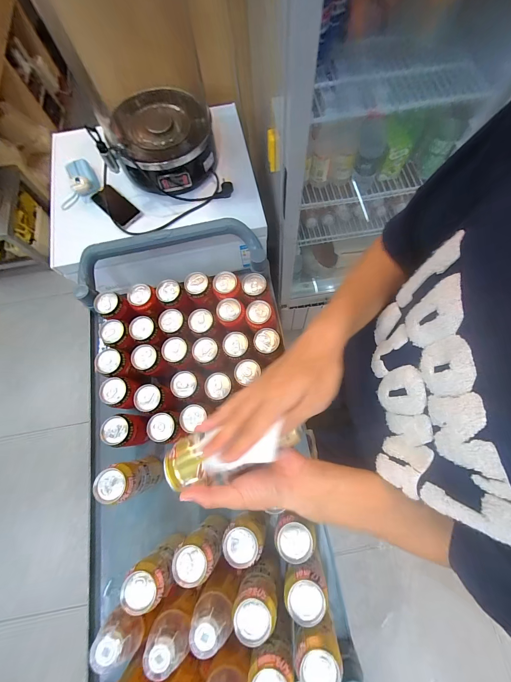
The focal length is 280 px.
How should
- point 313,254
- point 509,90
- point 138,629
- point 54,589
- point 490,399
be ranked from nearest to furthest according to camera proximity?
point 490,399 < point 138,629 < point 509,90 < point 313,254 < point 54,589

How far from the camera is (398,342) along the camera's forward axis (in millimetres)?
309

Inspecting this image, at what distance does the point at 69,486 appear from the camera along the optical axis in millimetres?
1450

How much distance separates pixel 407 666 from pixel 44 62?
3.744m

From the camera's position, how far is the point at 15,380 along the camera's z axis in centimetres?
151.6

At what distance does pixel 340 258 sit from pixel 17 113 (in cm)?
193.7

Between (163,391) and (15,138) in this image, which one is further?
(15,138)

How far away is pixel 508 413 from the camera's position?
18.7 cm

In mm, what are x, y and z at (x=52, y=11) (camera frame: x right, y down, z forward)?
(-450, -734, 637)

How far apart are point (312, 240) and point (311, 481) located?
883mm

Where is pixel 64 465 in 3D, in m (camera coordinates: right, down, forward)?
(-0.973, 0.637, 1.463)

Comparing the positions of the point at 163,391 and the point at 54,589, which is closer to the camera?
the point at 163,391

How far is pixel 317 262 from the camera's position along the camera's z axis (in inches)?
46.39

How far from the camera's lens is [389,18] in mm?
651

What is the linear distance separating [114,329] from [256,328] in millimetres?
306

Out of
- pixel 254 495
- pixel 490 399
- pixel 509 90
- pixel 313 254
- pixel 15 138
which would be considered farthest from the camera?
pixel 15 138

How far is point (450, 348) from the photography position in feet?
0.762

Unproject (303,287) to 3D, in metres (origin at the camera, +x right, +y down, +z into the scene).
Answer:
(0.218, -0.242, 1.240)

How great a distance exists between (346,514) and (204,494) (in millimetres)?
162

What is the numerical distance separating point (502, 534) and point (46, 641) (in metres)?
2.099

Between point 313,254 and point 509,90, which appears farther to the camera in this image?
point 313,254

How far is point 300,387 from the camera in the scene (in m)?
0.286

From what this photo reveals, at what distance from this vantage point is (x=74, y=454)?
147.1cm
